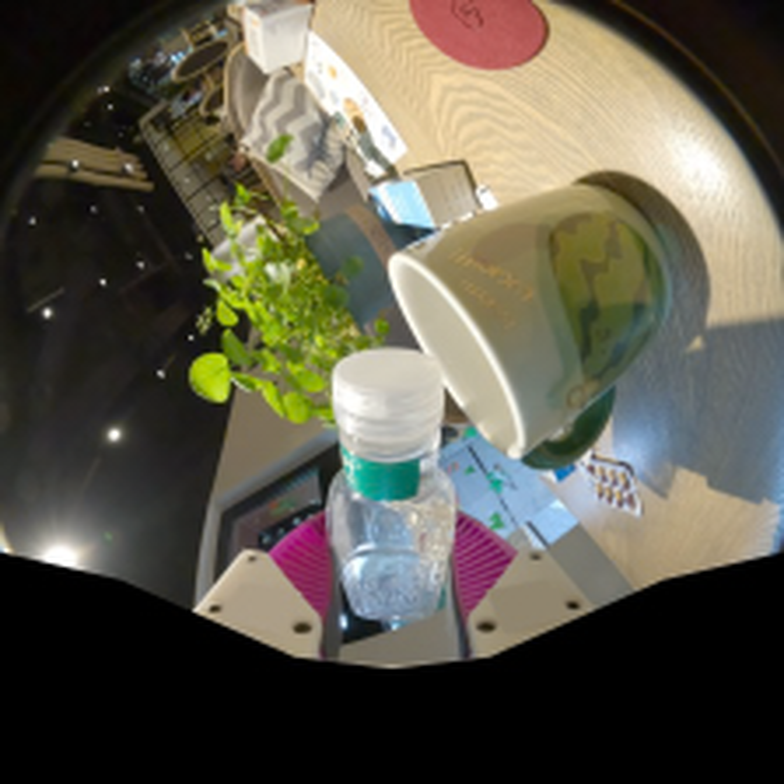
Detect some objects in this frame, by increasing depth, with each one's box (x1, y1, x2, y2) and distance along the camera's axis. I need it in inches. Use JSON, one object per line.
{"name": "green ceramic mug", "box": [388, 186, 672, 466], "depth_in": 2.6}
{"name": "blister pill pack", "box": [578, 455, 640, 518], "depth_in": 7.9}

